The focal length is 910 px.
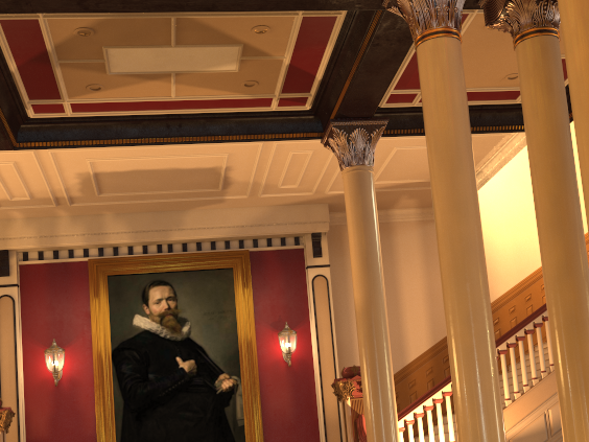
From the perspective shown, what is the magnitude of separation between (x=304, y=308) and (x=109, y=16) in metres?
7.49

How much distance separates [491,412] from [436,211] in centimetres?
158

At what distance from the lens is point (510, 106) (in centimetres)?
1103

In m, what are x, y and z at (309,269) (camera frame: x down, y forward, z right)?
(0.79, 14.84, 0.28)

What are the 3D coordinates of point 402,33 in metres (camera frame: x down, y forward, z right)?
(-1.66, 8.36, 0.96)

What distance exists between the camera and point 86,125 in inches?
408

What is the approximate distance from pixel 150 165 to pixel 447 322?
661 cm

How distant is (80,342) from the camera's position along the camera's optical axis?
14159 millimetres

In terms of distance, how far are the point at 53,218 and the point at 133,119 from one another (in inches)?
174

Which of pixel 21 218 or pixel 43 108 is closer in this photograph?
pixel 43 108

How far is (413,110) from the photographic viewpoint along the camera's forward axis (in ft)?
35.6

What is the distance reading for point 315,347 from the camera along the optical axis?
47.6ft

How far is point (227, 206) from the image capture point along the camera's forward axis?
47.7 ft

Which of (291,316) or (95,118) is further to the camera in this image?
(291,316)

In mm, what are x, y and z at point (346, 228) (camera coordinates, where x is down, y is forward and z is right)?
(137, 15465, 897)

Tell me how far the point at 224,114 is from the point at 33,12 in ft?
10.9

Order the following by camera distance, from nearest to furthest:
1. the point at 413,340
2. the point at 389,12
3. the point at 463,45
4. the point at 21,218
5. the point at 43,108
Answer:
the point at 389,12 < the point at 463,45 < the point at 43,108 < the point at 21,218 < the point at 413,340

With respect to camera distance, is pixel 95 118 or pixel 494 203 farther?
pixel 494 203

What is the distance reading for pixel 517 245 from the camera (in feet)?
51.8

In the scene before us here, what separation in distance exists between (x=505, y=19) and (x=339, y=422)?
8298mm

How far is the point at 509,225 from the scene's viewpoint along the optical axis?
15.9 m

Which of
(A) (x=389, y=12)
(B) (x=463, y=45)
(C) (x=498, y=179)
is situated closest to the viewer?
(A) (x=389, y=12)

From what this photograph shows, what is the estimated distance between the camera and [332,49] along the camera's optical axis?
9.25m
